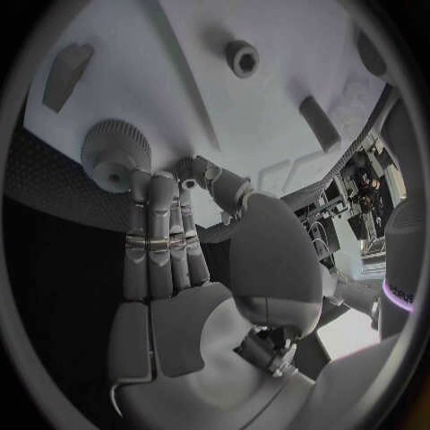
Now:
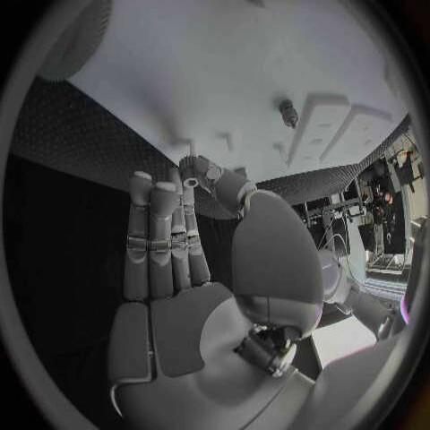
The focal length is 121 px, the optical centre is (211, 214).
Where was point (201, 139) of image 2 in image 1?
[196, 204]
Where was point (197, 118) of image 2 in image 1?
[194, 196]
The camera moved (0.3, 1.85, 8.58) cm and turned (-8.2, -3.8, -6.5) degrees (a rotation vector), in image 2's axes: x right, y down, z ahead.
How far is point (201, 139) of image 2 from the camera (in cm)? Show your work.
Same point in image 1: (196, 204)
Lens distortion: too large to triangulate
Estimated depth ~ 11.9 cm
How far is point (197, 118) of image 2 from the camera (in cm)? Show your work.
Same point in image 1: (194, 196)
Lens distortion: too large to triangulate
Estimated depth ~ 9.5 cm
